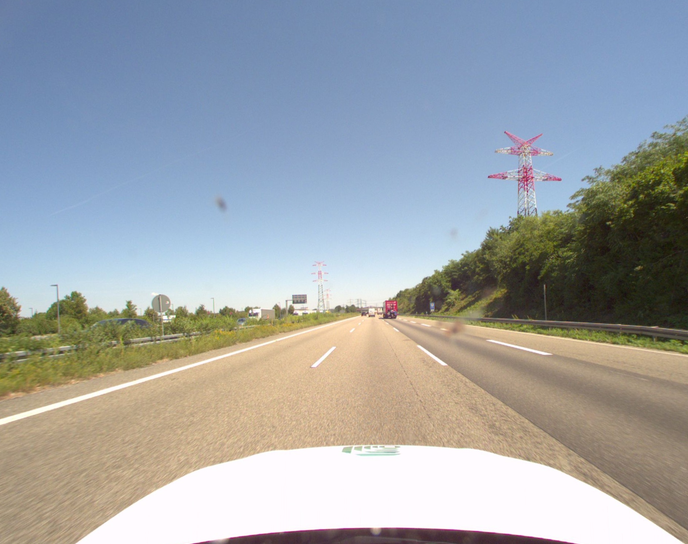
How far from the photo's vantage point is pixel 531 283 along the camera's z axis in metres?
32.9

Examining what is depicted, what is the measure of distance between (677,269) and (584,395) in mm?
15375

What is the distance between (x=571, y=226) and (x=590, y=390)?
26.0 m

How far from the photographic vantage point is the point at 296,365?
10382 millimetres

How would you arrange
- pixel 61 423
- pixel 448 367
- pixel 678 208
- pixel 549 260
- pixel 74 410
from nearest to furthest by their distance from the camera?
pixel 61 423
pixel 74 410
pixel 448 367
pixel 678 208
pixel 549 260

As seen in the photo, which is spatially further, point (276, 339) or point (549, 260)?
point (549, 260)

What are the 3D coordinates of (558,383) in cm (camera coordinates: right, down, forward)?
(436, 222, 681)

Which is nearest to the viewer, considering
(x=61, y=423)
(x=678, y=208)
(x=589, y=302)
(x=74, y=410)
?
(x=61, y=423)

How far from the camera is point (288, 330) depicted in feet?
96.7

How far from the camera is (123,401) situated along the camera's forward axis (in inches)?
256

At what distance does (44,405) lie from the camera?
20.9ft

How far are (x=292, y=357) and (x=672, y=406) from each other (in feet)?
32.7

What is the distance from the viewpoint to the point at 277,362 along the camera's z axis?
1101cm

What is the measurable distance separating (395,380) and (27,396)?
7.32 meters

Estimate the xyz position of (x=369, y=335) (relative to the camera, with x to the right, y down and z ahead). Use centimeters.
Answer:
(173, 413, 2305)

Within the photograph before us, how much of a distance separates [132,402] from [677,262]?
23.6 metres

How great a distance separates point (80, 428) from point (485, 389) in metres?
6.53

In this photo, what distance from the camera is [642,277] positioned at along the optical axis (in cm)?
1644

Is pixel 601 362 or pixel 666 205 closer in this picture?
pixel 601 362

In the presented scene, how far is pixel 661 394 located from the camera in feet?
18.4

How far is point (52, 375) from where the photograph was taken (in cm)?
831

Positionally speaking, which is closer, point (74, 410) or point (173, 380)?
point (74, 410)

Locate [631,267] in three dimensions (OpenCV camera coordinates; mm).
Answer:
(16756, -222, 19970)
